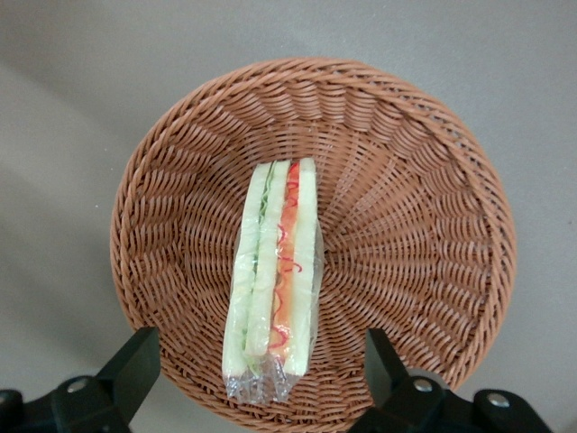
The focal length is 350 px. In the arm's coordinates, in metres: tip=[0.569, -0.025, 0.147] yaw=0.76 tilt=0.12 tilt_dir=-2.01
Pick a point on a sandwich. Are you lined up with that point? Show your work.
Sandwich: pixel (274, 274)
Spot straight below the gripper: (277, 296)
Gap right in the image ≈ -0.003 m
Gap up in the image ≈ 0.010 m
Image right, in the arm's axes = (cos(yaw), sin(yaw)) = (cos(0.76), sin(0.76)) = (0.725, 0.689)
Image up, in the arm's axes = (-sin(yaw), cos(yaw)) = (-0.689, 0.725)
Move = gap right × image right + gap up × image up = -0.003 × (0.725, 0.689) + 0.010 × (-0.689, 0.725) = (-0.009, 0.005) m
Goal = tip + move = (0.569, -0.025) + (-0.009, 0.005) = (0.560, -0.020) m
Length of the move = √((-0.009)² + 0.005²) = 0.010 m
Lined up (within 0.02 m)? 0.010 < 0.02, so yes
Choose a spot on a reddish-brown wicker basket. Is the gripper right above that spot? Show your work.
Reddish-brown wicker basket: pixel (176, 188)
Spot straight below the gripper: (277, 296)
Gap right in the image ≈ -0.093 m
Gap up in the image ≈ 0.054 m
Image right, in the arm's axes = (cos(yaw), sin(yaw)) = (cos(0.76), sin(0.76)) = (0.725, 0.689)
Image up, in the arm's axes = (-sin(yaw), cos(yaw)) = (-0.689, 0.725)
Move = gap right × image right + gap up × image up = -0.093 × (0.725, 0.689) + 0.054 × (-0.689, 0.725) = (-0.105, -0.025) m
Goal = tip + move = (0.569, -0.025) + (-0.105, -0.025) = (0.464, -0.050) m
Length of the move = √((-0.105)² + (-0.025)²) = 0.108 m
Lined up (within 0.02 m)? 0.108 ≥ 0.02, so no
